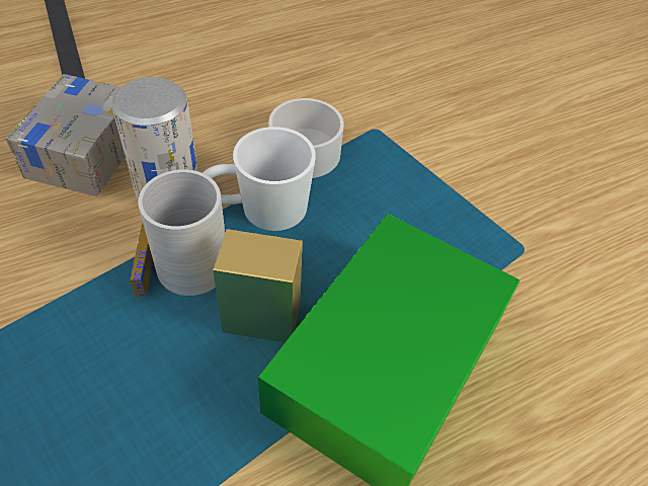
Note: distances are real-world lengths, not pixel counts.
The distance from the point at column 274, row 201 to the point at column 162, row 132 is 12 cm.
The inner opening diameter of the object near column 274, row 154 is 7 cm.
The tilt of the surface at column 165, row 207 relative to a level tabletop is 90 deg.
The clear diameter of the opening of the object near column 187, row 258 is 6 cm.
